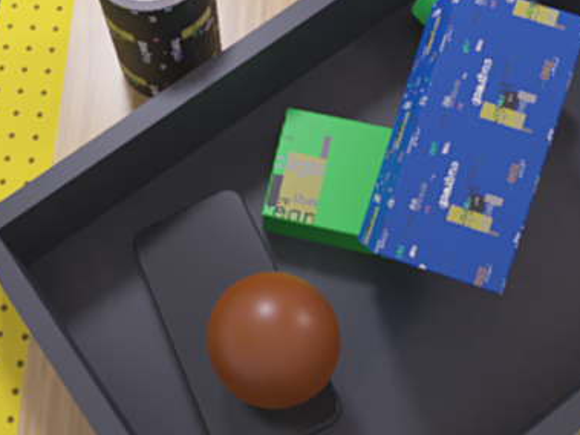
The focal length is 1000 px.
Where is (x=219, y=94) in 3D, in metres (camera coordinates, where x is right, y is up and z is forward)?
(-0.040, 0.069, 0.563)

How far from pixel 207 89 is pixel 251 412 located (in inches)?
6.81

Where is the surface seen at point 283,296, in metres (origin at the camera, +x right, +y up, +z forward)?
(-0.003, -0.037, 0.488)

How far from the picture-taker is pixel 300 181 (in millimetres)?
572

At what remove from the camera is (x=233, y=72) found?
551 millimetres

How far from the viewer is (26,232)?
0.543 meters

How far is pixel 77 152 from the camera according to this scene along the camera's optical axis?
53.0 centimetres

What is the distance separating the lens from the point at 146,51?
554 mm

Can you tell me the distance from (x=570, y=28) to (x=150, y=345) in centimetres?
28.0

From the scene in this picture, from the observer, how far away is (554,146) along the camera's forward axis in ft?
2.009

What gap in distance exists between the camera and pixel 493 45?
480 millimetres

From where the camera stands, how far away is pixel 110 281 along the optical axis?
583 mm
